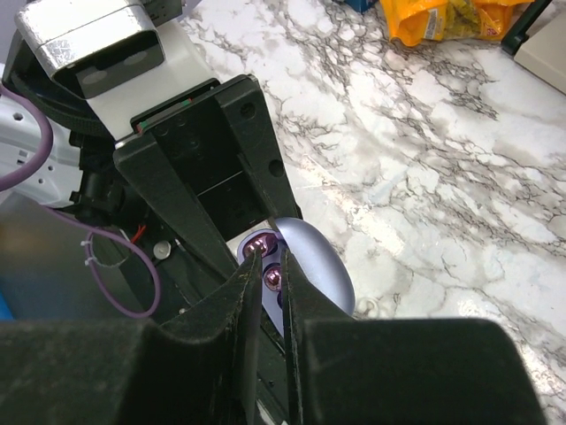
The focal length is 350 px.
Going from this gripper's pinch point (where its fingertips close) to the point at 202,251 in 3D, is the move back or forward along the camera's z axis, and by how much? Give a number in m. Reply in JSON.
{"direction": "forward", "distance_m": 0.028}

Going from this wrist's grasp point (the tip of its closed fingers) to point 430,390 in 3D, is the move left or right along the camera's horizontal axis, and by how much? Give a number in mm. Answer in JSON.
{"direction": "right", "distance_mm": 19}

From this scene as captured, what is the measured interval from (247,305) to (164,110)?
0.358 ft

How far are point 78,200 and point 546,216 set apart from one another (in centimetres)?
55.4

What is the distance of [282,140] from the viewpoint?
1.727 feet

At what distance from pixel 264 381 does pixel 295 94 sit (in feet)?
1.359

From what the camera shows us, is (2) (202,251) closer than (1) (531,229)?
Yes

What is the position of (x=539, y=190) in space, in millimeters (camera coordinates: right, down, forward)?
(303, -28, 408)

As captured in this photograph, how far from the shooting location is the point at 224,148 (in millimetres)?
184

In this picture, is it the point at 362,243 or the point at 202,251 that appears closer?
the point at 202,251

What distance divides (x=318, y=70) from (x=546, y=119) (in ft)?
1.031

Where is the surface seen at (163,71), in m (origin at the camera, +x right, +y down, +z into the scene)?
(-0.057, -0.067, 0.161)

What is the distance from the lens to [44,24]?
0.124 meters

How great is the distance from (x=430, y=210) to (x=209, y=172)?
0.336 metres

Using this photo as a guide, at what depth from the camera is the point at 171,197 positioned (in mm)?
168

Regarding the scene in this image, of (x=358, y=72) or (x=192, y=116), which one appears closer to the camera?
(x=192, y=116)

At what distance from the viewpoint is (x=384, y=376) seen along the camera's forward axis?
31 mm

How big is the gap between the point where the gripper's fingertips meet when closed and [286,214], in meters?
0.047

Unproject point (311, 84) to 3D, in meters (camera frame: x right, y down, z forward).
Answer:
(0.041, -0.201, 0.537)

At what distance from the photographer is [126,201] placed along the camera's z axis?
49.2 cm

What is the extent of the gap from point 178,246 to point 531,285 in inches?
18.23

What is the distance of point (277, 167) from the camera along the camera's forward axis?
0.185m

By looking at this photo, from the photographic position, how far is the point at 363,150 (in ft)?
1.592

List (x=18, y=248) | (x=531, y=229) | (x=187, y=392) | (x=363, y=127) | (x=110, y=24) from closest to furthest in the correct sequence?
(x=187, y=392)
(x=110, y=24)
(x=531, y=229)
(x=363, y=127)
(x=18, y=248)

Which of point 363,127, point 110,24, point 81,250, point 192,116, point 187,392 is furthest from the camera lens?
point 81,250

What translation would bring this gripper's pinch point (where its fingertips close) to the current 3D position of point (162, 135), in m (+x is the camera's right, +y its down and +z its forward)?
(-0.053, -0.057, 0.016)

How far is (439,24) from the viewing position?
1.464 ft
